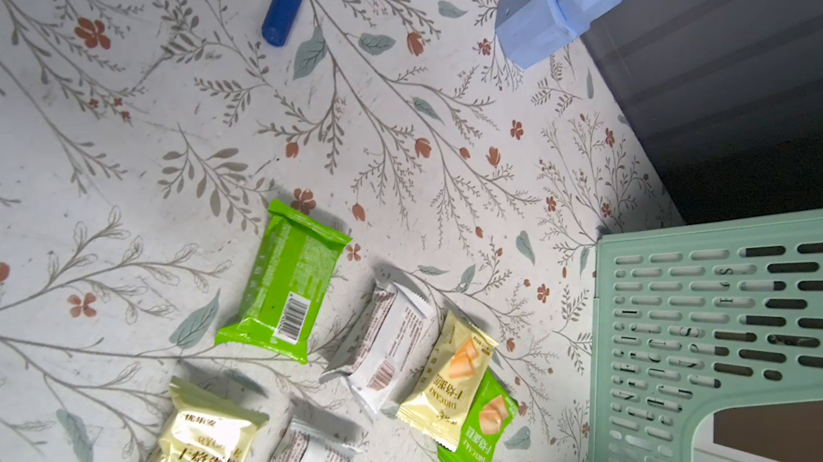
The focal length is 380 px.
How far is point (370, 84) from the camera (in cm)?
27.3
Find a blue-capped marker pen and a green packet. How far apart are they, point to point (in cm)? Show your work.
Blue-capped marker pen: pixel (286, 1), depth: about 23.1 cm
Green packet: pixel (301, 245), depth: about 23.0 cm
Gap across the image: about 13.8 cm
Depth gap = 23.1 - 23.0 = 0.1 cm
Straight-line distance = sqrt(gap across the image^2 + depth gap^2) = sqrt(13.8^2 + 0.1^2) = 13.8 cm
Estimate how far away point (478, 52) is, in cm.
32.8
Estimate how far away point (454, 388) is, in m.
0.280
